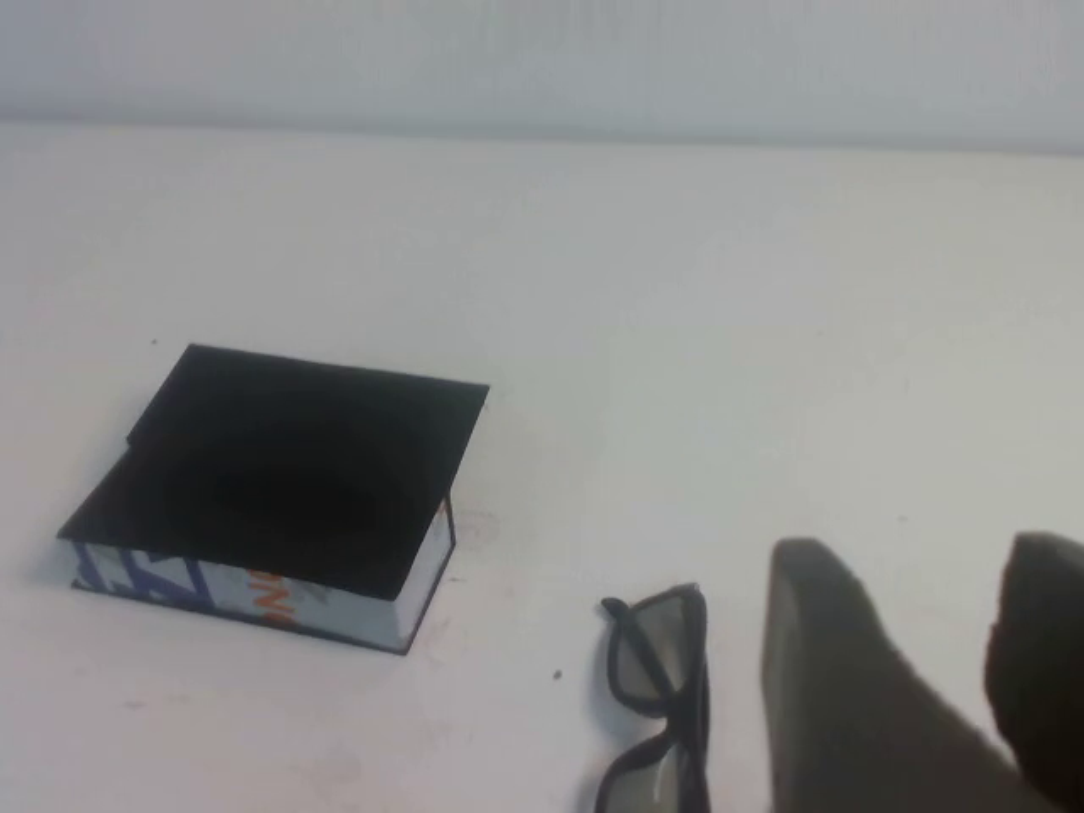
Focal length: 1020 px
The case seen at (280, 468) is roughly 6.4 inches across.
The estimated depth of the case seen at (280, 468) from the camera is 19.0 inches.
